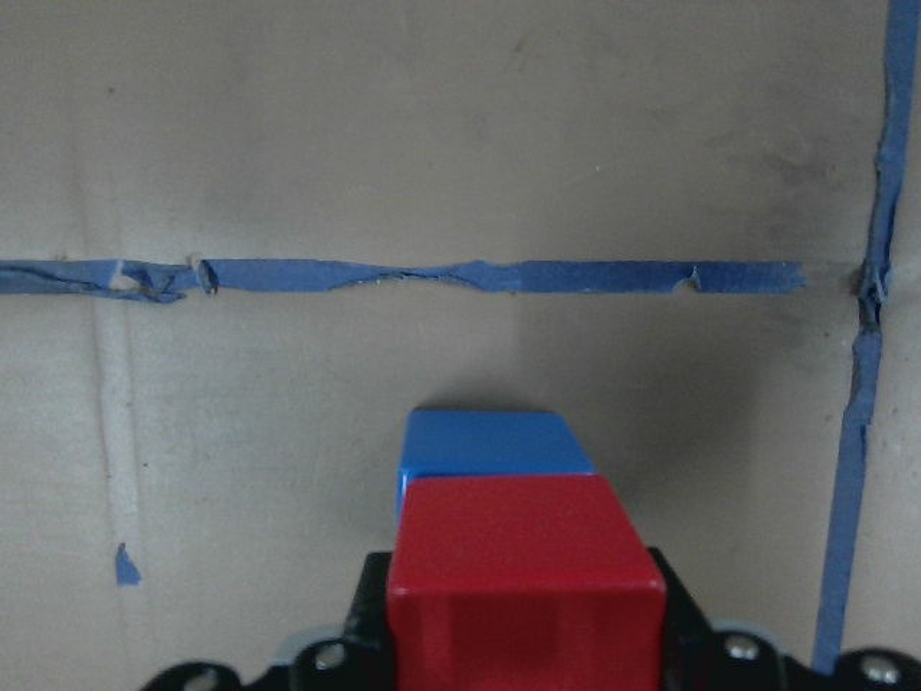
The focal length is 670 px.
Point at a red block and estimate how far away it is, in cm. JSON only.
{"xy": [525, 583], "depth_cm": 12.2}
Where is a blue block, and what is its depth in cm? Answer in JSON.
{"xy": [449, 442], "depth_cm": 18.5}
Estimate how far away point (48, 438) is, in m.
0.212
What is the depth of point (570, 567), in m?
0.126
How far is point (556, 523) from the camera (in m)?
0.143
